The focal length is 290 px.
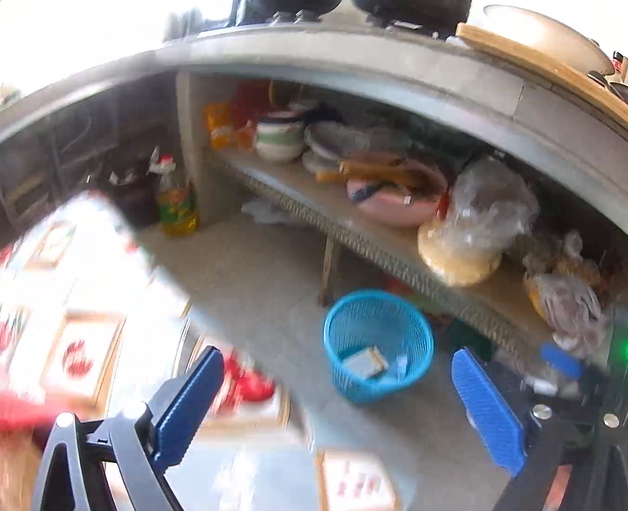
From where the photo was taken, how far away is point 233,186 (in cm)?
116.1

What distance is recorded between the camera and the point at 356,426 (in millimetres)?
626

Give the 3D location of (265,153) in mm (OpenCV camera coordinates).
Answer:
(-151, -312, 834)

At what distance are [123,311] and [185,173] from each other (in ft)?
2.88

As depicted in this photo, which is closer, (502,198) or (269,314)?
(502,198)

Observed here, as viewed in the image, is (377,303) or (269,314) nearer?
(377,303)

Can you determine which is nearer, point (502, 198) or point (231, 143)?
point (502, 198)

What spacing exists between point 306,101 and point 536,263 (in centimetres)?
99.4

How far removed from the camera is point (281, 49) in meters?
0.41

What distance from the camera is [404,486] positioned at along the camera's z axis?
0.18 metres

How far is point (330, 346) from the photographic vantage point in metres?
0.57

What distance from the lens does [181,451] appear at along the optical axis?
6.6 cm

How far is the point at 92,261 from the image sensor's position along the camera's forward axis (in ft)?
1.14

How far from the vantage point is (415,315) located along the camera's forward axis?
0.65 m

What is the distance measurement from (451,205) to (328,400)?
557mm

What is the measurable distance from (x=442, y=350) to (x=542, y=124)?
754 millimetres

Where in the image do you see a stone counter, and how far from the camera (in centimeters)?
[381,59], 31.4 centimeters

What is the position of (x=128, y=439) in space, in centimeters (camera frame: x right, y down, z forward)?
(-5.1, 4.7, 5.2)
